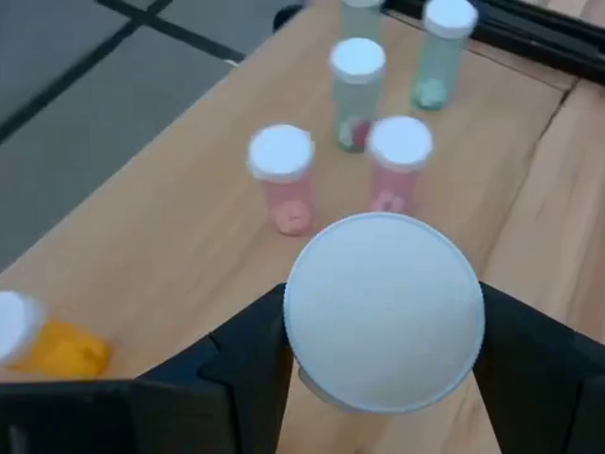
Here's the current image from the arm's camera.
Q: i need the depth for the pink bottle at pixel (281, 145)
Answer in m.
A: The camera is 0.174m from the pink bottle at pixel (281, 145).
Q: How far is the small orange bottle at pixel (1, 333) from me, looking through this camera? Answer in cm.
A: 13.7cm.
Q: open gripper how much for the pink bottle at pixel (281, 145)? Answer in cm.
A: 2.2cm, roughly.
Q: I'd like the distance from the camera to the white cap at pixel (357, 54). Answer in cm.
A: That's 20.2cm.
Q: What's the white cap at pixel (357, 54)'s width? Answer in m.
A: 0.027m or so.
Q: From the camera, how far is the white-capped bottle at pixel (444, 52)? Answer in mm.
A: Somewhere near 230mm.
